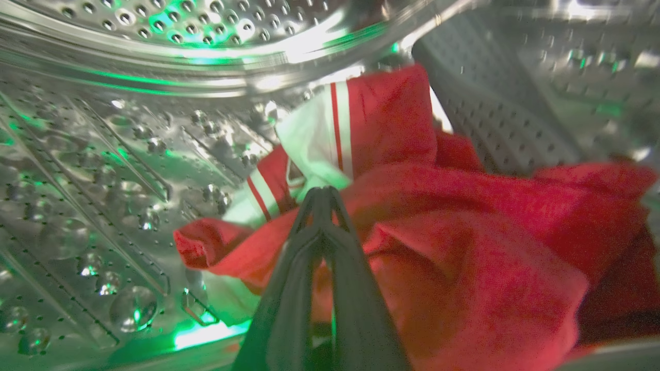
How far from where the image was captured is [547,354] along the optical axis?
0.069 metres

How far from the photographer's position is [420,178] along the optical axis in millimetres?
128

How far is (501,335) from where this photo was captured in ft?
0.242

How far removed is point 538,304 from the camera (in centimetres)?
7.4

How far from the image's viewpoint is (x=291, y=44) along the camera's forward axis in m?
0.271

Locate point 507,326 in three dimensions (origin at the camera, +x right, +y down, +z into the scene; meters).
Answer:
(0.055, 0.045, 0.074)

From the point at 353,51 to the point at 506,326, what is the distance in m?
0.279

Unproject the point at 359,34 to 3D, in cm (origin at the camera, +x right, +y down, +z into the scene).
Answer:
(3.6, -15.9, 27.6)

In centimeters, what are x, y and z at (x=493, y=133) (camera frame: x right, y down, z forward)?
(11.5, -3.1, 17.3)

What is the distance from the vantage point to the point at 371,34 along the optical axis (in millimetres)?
275

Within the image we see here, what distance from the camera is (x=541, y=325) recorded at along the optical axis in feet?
0.233

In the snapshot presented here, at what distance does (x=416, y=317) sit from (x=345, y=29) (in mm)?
282

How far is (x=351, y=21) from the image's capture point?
0.271 meters

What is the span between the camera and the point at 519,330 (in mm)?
73
